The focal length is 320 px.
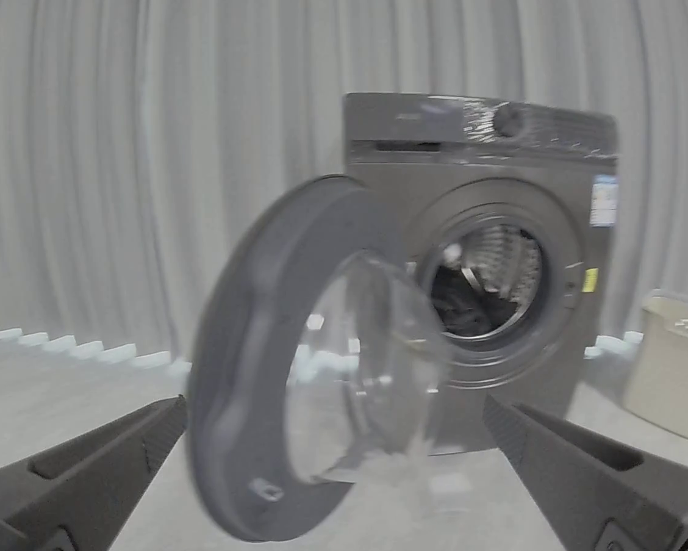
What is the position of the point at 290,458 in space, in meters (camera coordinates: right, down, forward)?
(-0.049, 0.176, 0.280)

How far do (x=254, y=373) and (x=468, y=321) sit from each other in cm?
65.0

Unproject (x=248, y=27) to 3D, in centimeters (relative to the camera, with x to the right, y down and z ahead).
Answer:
(-28.6, -75.0, 76.4)

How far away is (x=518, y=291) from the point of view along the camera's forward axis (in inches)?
30.53

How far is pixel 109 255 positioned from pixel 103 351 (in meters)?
0.441

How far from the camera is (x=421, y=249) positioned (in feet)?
1.945

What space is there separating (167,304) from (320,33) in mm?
1066

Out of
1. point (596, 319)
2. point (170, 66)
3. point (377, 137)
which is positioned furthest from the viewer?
point (170, 66)

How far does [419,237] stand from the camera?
58.4cm

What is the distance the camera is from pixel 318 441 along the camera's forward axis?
294mm

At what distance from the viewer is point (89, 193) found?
932mm

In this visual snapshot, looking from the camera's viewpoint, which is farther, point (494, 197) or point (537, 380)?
point (537, 380)

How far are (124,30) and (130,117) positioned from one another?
322 millimetres

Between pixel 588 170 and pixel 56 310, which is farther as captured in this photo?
pixel 56 310

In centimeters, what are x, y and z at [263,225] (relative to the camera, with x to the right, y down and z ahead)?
(-6.6, -4.0, 25.0)

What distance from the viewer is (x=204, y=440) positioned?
0.208 metres

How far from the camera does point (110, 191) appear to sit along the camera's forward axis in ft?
3.002

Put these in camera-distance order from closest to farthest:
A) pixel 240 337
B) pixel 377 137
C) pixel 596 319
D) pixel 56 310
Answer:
pixel 240 337, pixel 377 137, pixel 596 319, pixel 56 310

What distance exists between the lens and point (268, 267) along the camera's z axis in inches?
9.25

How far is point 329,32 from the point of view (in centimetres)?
82.4

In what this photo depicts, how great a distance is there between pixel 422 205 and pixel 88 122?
1.177 m

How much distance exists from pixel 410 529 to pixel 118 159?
134.7 centimetres

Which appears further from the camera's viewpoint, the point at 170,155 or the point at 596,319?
the point at 170,155
